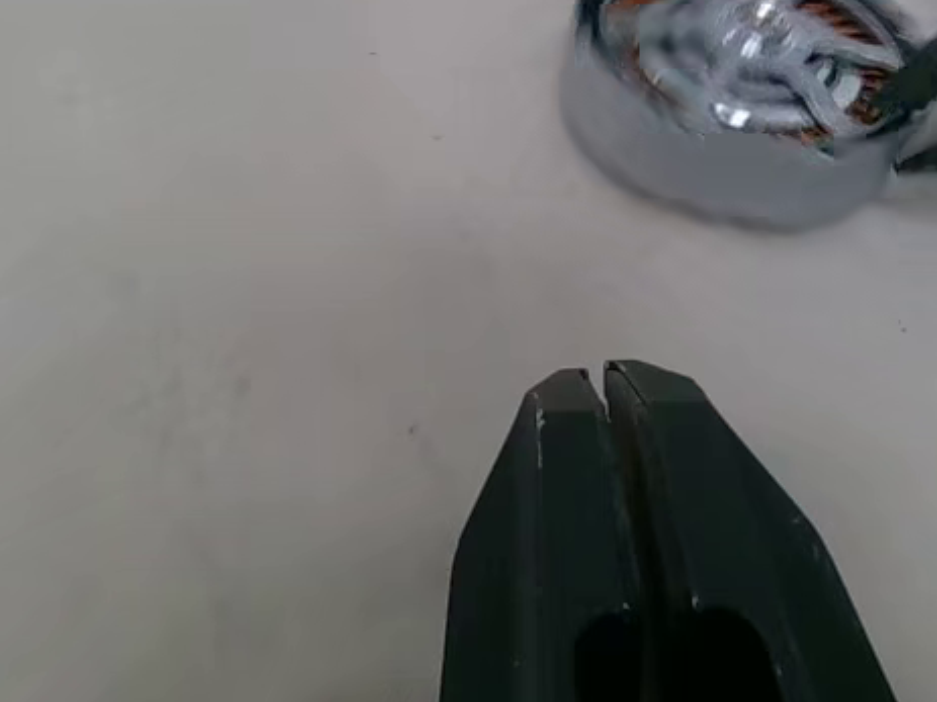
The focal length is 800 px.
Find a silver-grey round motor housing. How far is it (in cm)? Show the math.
Pixel: (727, 67)
Edges: (570, 49), (922, 119)
Size in pixels = sqrt((922 - 570)^2 + (119 - 49)^2) = 359 px
True size ≈ 8.3 cm
Distance = focal length * true size / size in pixels = 800 * 8.3 / 359 = 18.5 cm
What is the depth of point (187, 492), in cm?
12.6
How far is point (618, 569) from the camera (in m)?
0.06
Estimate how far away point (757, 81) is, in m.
0.18
